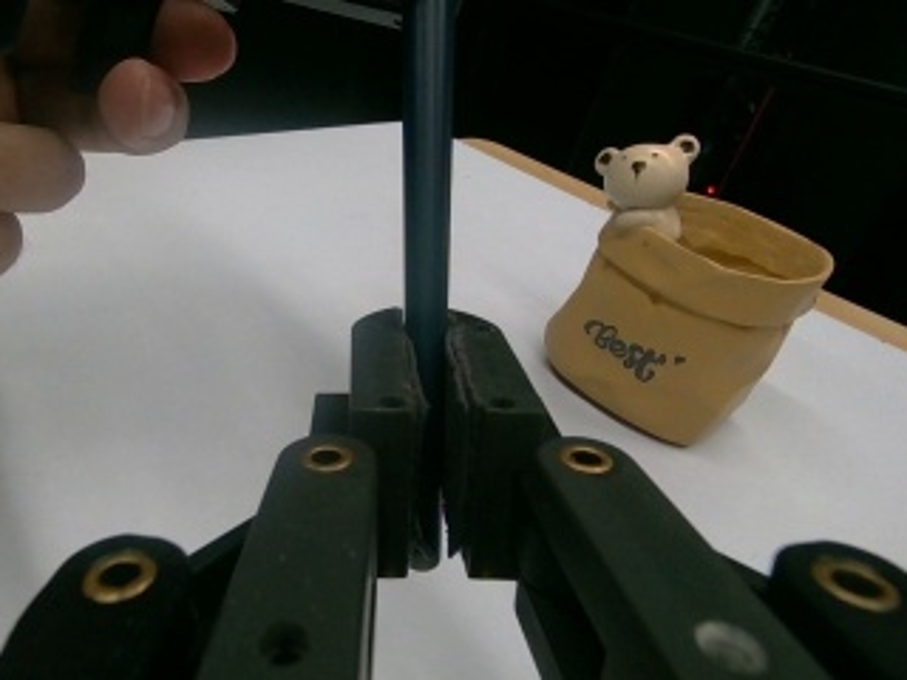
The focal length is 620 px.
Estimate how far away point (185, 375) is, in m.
0.239
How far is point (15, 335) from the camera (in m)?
0.243
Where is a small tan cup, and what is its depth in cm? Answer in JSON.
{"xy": [667, 332], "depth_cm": 22.2}
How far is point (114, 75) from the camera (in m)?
0.118
